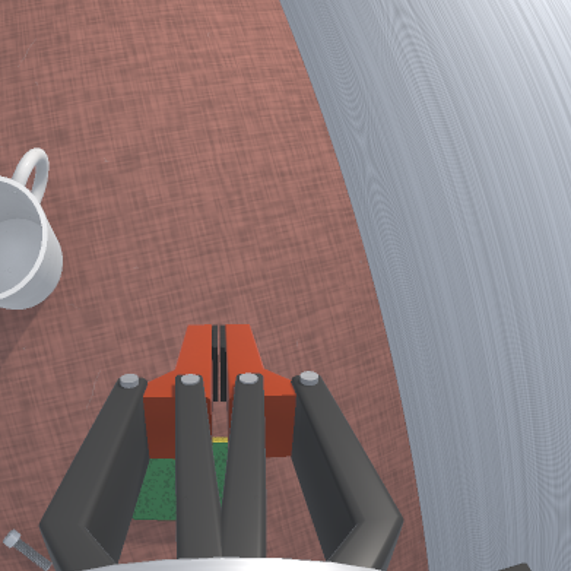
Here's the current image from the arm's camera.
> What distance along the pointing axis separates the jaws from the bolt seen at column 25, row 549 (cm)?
8.7
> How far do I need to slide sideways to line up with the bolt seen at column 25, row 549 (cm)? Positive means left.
15.2
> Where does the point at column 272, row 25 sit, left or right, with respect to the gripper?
right
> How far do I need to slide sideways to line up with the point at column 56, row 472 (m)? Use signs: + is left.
0.127
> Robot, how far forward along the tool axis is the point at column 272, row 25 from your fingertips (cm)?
34.7
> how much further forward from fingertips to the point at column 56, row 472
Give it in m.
0.131
